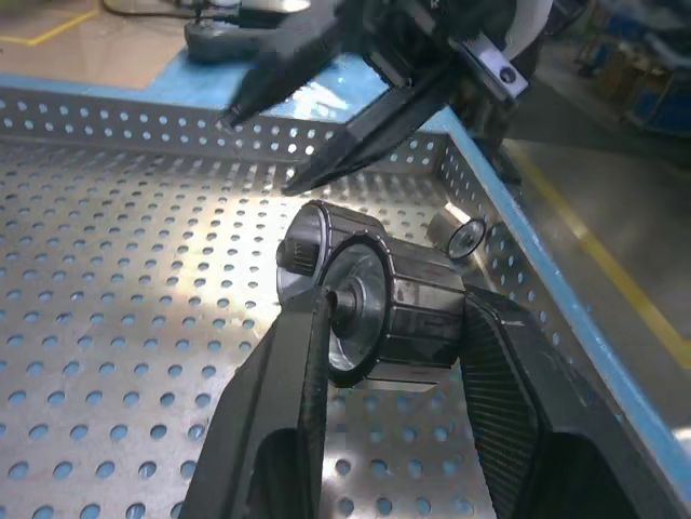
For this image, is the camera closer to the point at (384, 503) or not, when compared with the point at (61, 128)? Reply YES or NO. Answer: YES
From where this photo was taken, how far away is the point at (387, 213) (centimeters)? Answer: From where the picture was taken, the point at (387, 213) is about 31.0 cm away.
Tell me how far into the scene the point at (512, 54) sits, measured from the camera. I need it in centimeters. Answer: The distance between the lens and the point at (512, 54) is 15.3 cm.
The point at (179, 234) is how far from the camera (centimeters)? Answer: Along the camera's viewing axis, the point at (179, 234) is 26.1 cm out.
